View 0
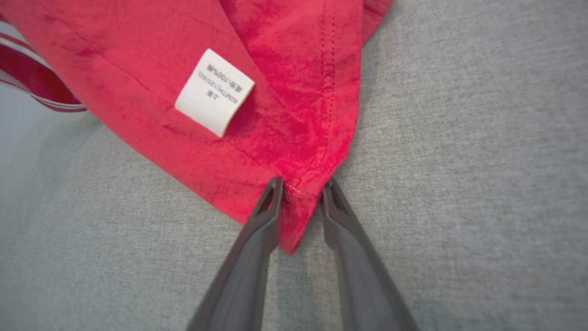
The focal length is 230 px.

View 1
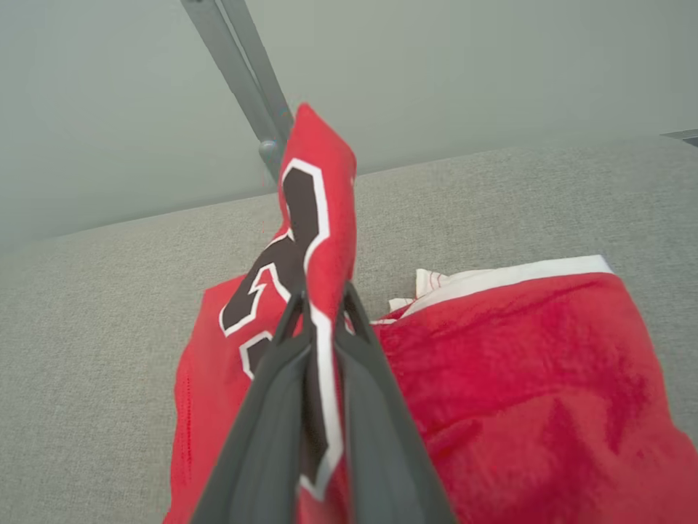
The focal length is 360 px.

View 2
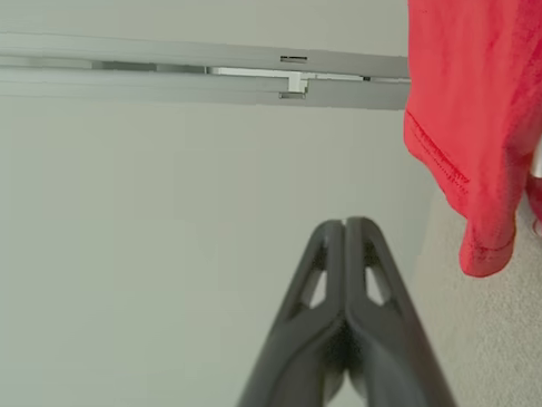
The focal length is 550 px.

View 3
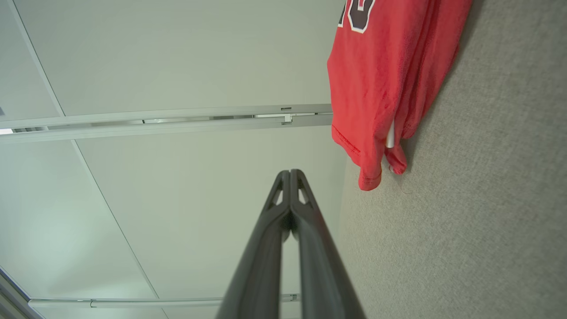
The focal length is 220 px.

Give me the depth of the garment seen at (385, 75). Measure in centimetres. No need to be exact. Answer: 17 centimeters.
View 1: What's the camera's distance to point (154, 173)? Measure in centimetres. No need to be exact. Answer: 59 centimeters.
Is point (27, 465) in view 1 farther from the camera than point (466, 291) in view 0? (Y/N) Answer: Y.
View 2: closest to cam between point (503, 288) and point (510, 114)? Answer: Point (510, 114).
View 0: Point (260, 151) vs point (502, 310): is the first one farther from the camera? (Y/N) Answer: Y.
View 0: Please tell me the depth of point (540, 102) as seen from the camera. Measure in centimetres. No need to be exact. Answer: 8 centimeters.
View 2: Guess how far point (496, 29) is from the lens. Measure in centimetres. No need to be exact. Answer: 19 centimeters.
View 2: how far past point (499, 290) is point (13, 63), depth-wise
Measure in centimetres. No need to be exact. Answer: 33 centimeters.
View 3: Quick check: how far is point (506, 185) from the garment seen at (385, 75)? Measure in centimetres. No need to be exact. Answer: 11 centimeters.
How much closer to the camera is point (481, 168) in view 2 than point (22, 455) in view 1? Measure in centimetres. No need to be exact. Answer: 3 centimeters.
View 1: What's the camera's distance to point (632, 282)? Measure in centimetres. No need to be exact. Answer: 22 centimeters.
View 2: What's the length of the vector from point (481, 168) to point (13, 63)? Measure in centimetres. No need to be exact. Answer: 54 centimeters.
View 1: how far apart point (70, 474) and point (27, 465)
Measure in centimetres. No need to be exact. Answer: 5 centimeters.
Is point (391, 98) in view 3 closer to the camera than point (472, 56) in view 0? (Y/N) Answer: N.
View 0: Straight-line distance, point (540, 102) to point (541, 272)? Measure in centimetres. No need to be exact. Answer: 6 centimeters.
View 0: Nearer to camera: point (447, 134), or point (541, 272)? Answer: Point (541, 272).
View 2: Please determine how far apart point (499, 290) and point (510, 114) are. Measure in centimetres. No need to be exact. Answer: 12 centimeters.
